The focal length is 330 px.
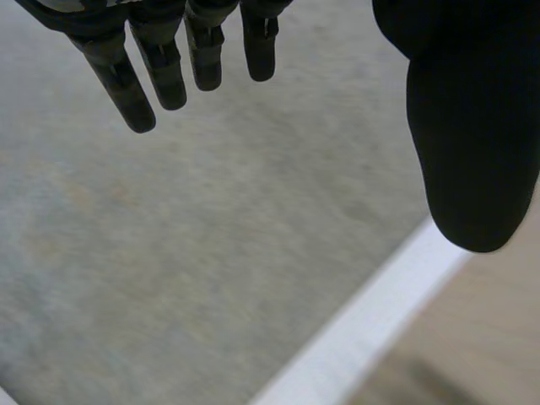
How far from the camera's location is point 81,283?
52.4 cm

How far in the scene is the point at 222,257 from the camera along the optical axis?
1.832 feet

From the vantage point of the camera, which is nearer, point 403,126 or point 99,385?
point 99,385

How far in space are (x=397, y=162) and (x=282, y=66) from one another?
0.275m

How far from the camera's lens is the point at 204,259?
0.554 metres

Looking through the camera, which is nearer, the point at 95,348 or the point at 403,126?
the point at 95,348

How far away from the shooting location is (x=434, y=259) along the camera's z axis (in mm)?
489

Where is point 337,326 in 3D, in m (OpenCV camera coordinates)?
(0.111, 0.201, 0.545)

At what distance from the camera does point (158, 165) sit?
0.551 metres

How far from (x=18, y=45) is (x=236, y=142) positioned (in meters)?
0.379

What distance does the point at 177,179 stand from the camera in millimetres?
554

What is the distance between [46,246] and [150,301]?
7.24 inches

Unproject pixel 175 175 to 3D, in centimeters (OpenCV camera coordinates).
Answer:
(-15.9, -5.1, 55.4)

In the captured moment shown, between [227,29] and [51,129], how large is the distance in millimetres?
338

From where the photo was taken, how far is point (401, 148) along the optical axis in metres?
0.616

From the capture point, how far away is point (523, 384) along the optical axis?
26.3cm

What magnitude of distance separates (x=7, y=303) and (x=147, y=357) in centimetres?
23.0

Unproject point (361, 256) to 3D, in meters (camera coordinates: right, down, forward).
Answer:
(0.163, 0.091, 0.593)

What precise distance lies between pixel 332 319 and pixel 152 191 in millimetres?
376

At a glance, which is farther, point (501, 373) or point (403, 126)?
point (403, 126)

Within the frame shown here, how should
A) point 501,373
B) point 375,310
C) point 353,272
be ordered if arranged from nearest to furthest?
point 501,373 → point 375,310 → point 353,272

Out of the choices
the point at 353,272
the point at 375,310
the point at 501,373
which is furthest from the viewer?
the point at 353,272

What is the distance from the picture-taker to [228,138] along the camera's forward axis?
570mm
